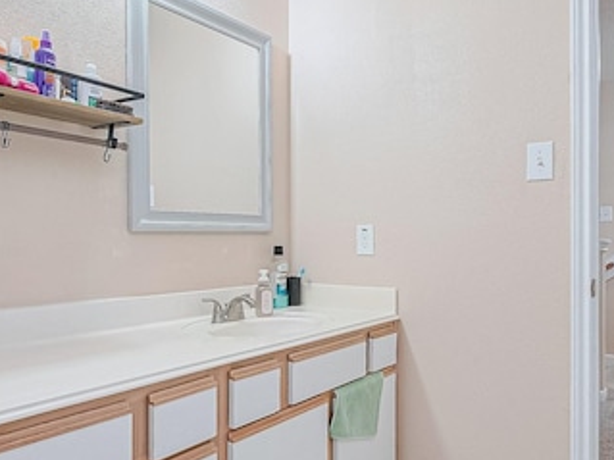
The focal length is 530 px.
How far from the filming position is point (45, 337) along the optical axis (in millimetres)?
1421

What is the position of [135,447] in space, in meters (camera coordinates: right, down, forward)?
(-0.36, 0.45, 1.11)

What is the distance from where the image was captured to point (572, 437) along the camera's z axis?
1662 millimetres

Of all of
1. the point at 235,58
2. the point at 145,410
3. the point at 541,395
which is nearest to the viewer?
the point at 145,410

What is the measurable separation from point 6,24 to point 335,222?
4.33 ft

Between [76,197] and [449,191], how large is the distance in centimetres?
123

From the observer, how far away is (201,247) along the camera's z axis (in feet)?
6.28

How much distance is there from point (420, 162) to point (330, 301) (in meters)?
0.67

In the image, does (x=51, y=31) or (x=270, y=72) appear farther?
(x=270, y=72)

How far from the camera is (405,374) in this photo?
2.01 meters

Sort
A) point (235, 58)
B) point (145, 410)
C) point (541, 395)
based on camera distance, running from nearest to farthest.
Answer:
point (145, 410) < point (541, 395) < point (235, 58)

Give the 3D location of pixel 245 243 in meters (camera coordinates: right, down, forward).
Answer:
(-0.25, 0.05, 2.11)

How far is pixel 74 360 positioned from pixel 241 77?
4.20ft

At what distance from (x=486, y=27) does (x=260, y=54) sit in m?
0.87

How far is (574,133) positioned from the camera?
163cm

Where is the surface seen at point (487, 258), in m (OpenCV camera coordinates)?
(0.60, 0.09, 1.81)

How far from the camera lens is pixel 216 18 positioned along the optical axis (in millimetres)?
1937

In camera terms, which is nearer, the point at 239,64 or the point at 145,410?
the point at 145,410

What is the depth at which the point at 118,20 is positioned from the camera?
5.32 ft

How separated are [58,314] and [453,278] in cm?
128

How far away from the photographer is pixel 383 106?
2035 mm

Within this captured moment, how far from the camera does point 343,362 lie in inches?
67.1
